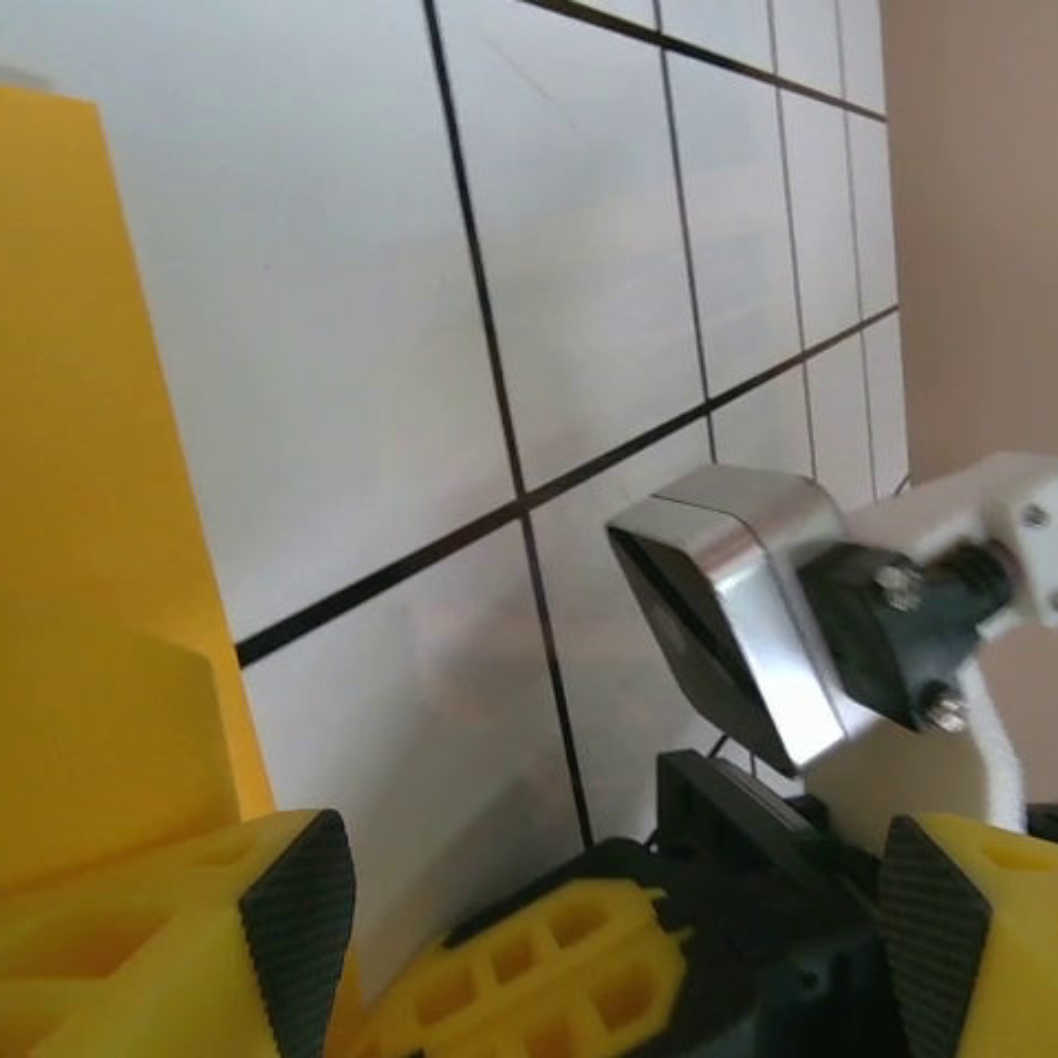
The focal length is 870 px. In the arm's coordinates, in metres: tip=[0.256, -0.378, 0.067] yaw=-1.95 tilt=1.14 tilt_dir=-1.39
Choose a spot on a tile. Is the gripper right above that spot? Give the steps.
Tile: at (571, 192)
Spot straight below the gripper: (266, 790)
Error right in the picture ≈ 0.080 m
Error up in the picture ≈ 0.115 m
Picture right, in the arm's axes = (cos(yaw), sin(yaw)) = (cos(-1.95), sin(-1.95)) = (-0.370, -0.929)
Picture up, in the arm's axes = (-sin(yaw), cos(yaw)) = (0.929, -0.370)
Move = error right × picture right + error up × picture up = 0.080 × (-0.370, -0.929) + 0.115 × (0.929, -0.370) = (0.077, -0.117) m
Goal = tip + move = (0.256, -0.378) + (0.077, -0.117) = (0.333, -0.495) m
Length of the move = √(0.077² + (-0.117)²) = 0.140 m
Lined up (within 0.02 m)? 0.140 ≥ 0.02, so no
